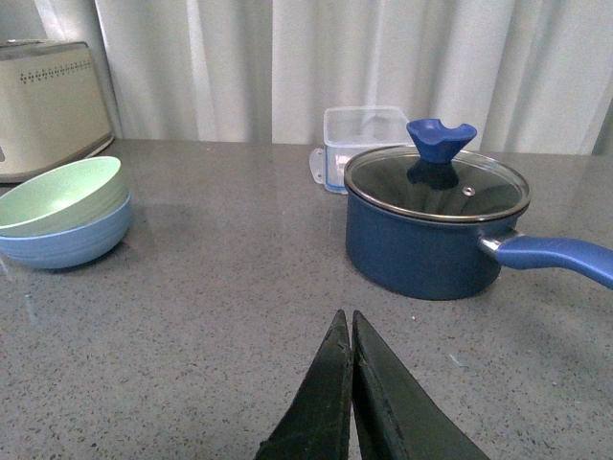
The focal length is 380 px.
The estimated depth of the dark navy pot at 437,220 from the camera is 11.6 inches.
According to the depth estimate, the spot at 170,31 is 26.1 inches from the camera.
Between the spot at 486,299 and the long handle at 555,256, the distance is 4.0 inches.
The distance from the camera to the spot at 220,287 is 14.1 inches.
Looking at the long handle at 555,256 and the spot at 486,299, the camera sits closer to the long handle at 555,256.
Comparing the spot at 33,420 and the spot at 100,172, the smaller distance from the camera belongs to the spot at 33,420.
